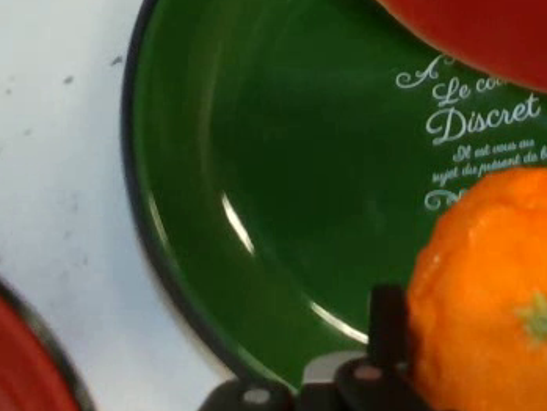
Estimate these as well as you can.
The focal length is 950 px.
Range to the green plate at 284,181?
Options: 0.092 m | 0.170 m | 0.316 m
0.316 m
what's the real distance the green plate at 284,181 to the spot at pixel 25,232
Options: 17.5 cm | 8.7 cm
8.7 cm
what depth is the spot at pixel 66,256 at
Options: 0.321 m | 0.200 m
0.321 m
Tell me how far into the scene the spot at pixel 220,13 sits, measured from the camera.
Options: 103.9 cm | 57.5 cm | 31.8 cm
31.8 cm
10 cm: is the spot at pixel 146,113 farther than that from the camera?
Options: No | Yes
Yes
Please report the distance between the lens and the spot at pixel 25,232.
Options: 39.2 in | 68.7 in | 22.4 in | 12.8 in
12.8 in
